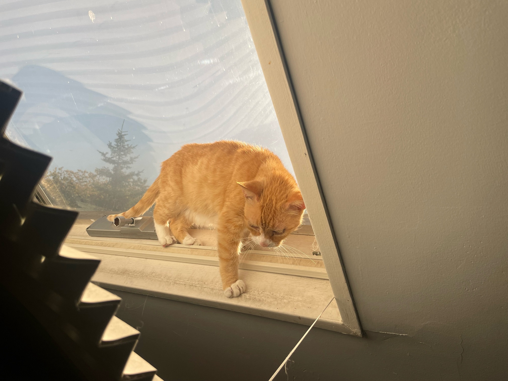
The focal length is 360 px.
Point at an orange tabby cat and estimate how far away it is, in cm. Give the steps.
Position in the image: (223, 201)
Edges: (107, 216), (304, 207)
Size in pixels = √((304 − 107)² + (216 − 207)²) = 197 px
Actual size ≈ 40.4 cm
Distance = focal length × actual size ÷ size in pixels = 360 × 40.4 ÷ 197 = 73.8 cm
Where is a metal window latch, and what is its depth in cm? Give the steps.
Position in the image: (124, 228)
Edges: (86, 228), (155, 228)
Size in pixels = 155 − 86 = 69 px
Actual size ≈ 14.7 cm
Distance = focal length × actual size ÷ size in pixels = 360 × 14.7 ÷ 69 = 76.7 cm
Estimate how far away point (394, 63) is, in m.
0.379
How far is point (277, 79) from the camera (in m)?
0.420
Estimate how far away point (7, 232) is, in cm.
20.0
